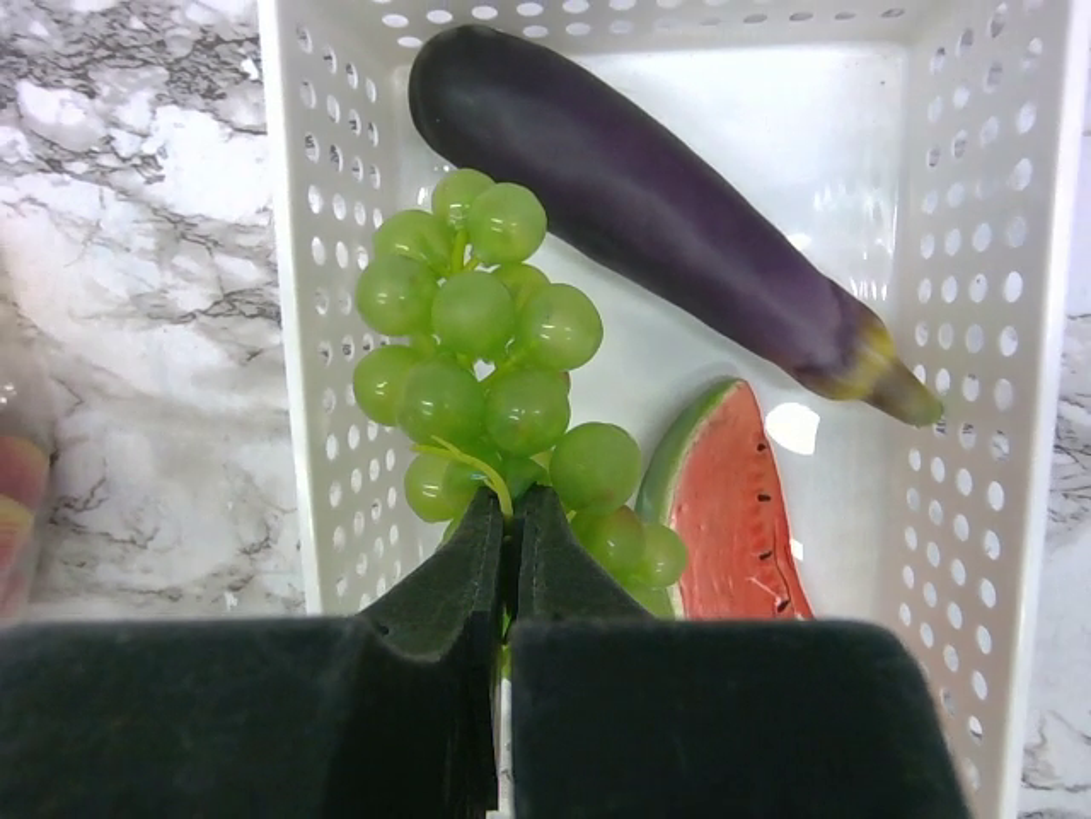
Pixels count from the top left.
In this shot, the vertical image direction of the purple eggplant with respect to the watermelon slice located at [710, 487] is up.
compared to the watermelon slice, the white basket located at [904, 137] is more to the right in this shot.
In image terms, the vertical direction the white basket located at [904, 137] must move to reach the watermelon slice is down.
Carrying the purple eggplant to the watermelon slice means a horizontal move to the right in the frame.
